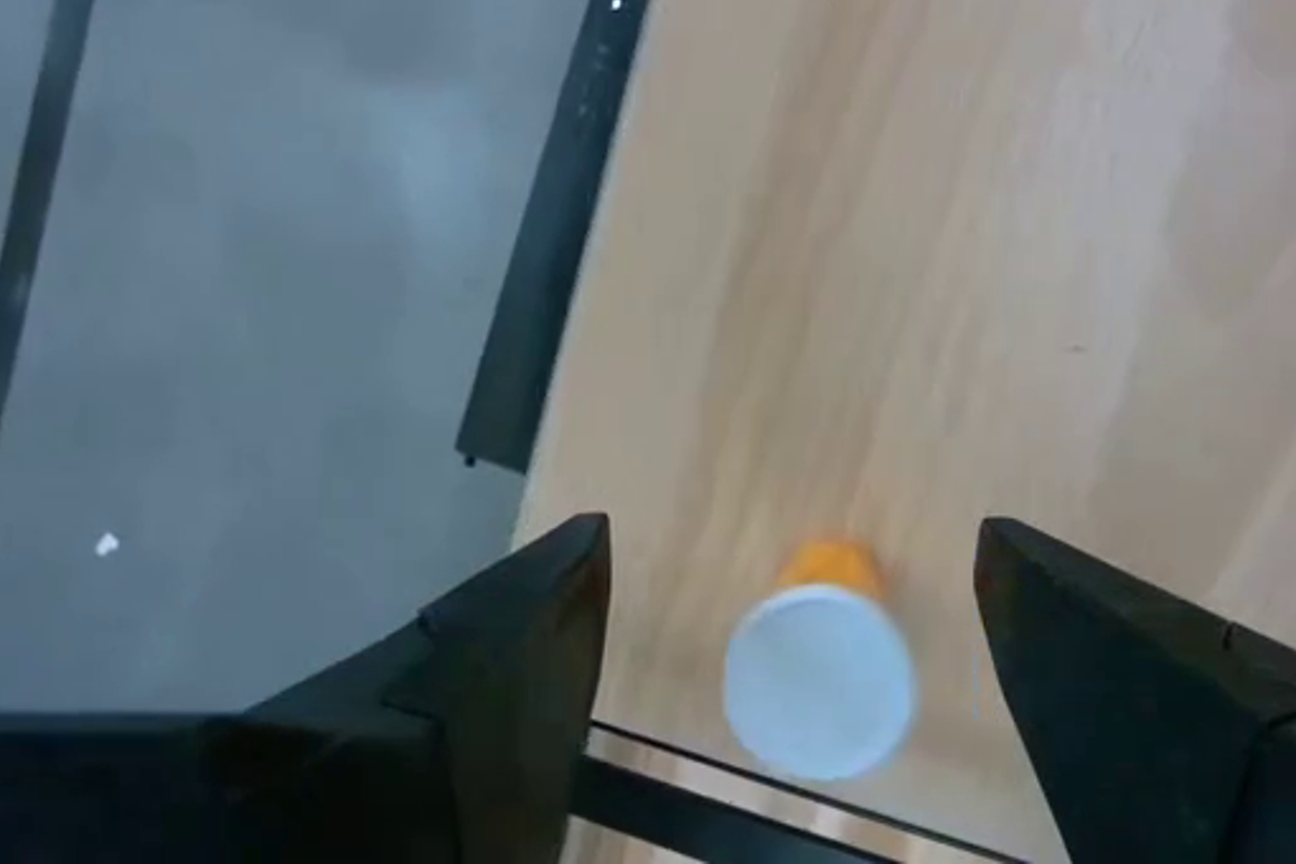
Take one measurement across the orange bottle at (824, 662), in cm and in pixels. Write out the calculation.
Real span ≈ 3.1 cm
Endpoints: (724, 699), (901, 634)
Span in the image = √((901 - 724)² + (699 - 634)²) = 189 px
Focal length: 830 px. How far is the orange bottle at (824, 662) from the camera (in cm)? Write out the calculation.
Distance from the camera = focal length × real span / span in the image = 830 × 3.1 / 189 = 13.6 cm
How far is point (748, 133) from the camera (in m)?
0.173
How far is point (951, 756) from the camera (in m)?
0.169
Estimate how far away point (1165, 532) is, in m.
0.161
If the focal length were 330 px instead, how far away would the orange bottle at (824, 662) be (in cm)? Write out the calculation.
Distance from the camera = focal length × real span / span in the image = 330 × 3.1 / 189 = 5.4 cm
